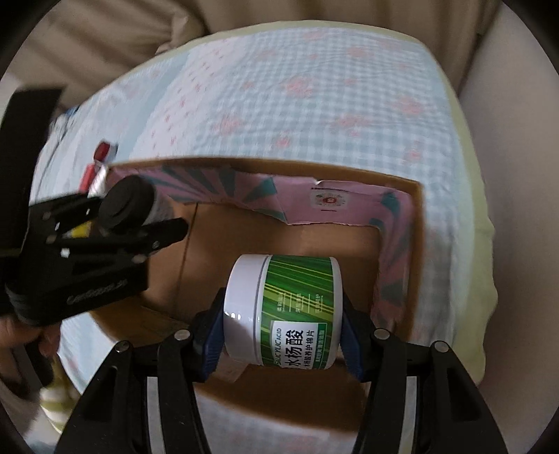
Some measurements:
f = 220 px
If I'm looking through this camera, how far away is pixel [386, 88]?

About 9.1 inches.

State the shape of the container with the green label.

Short, round cylinder

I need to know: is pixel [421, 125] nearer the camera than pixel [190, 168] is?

No.

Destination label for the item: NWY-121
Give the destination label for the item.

NWY-121

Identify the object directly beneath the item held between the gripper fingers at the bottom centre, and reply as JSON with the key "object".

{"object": "open cardboard box"}

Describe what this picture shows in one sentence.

A black gripper holds a round container with a green and white label above an open cardboard box on a bed with a checked cover.

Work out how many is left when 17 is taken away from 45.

Taking 17 away from 45 leaves 28.

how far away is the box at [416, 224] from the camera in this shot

About 4.3 inches.

